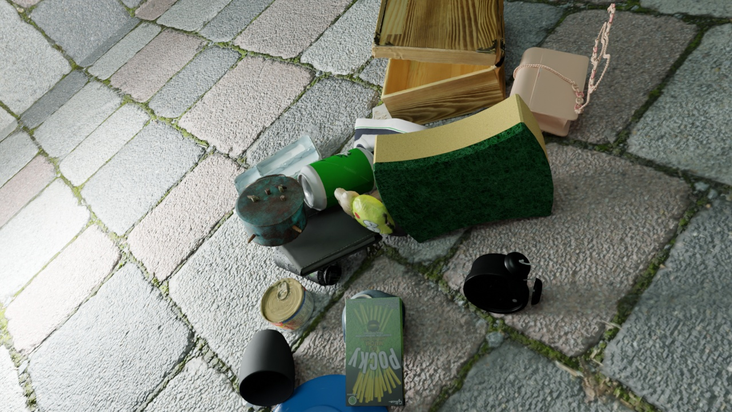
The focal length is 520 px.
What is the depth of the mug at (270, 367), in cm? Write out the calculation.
Edge pixels: (267, 328), (267, 406)
Physical size ≈ 12.3 cm
Size in pixels = 406 - 328 = 78 px
Depth = focal length * physical size / size in pixels = 520 * 12.3 / 78 = 82.0 cm
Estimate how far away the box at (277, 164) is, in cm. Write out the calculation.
Edge pixels: (238, 193), (315, 146)
Physical size ≈ 19.3 cm
Size in pixels = sqrt((315 - 238)^2 + (193 - 146)^2) = 90 px
Depth = focal length * physical size / size in pixels = 520 * 19.3 / 90 = 111.5 cm
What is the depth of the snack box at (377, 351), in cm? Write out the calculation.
Edge pixels: (373, 298), (375, 406)
Physical size ≈ 15.4 cm
Size in pixels = sqrt((375 - 373)^2 + (406 - 298)^2) = 108 px
Depth = focal length * physical size / size in pixels = 520 * 15.4 / 108 = 74.1 cm
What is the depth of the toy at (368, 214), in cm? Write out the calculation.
Edge pixels: (336, 188), (392, 233)
Physical size ≈ 12.0 cm
Size in pixels = sqrt((392 - 336)^2 + (233 - 188)^2) = 72 px
Depth = focal length * physical size / size in pixels = 520 * 12.0 / 72 = 86.7 cm
